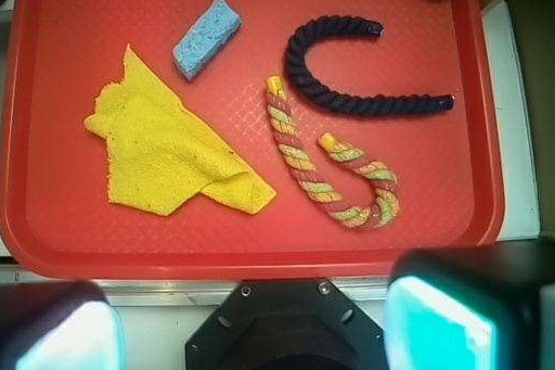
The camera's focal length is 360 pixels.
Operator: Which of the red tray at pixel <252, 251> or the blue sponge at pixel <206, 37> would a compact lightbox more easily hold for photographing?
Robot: The blue sponge.
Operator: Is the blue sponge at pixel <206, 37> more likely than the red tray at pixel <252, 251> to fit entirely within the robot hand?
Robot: Yes.
